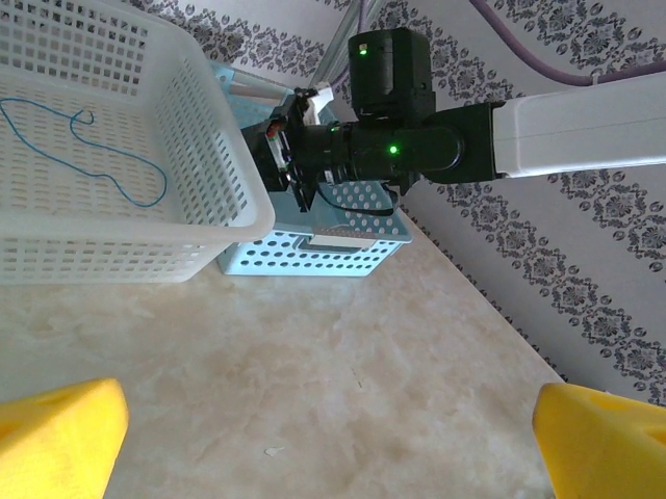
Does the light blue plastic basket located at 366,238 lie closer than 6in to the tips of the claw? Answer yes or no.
no

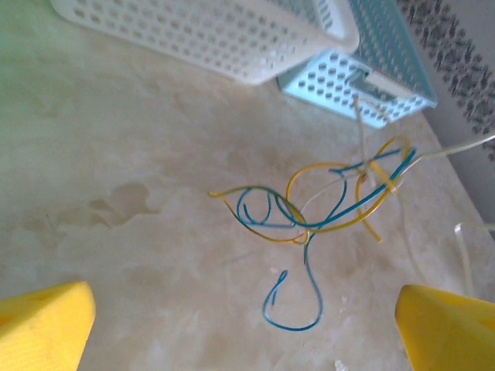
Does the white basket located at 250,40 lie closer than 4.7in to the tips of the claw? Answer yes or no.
no

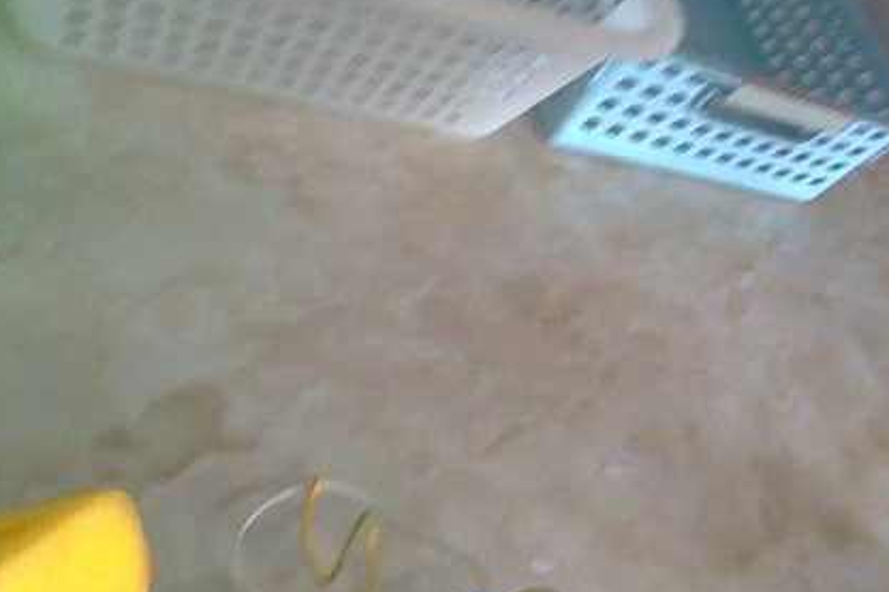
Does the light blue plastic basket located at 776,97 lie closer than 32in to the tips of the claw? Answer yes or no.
yes

